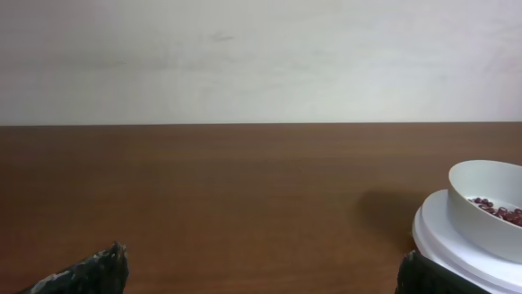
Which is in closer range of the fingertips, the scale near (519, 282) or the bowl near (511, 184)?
the scale

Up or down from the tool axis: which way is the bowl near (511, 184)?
down

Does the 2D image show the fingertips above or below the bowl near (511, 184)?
below

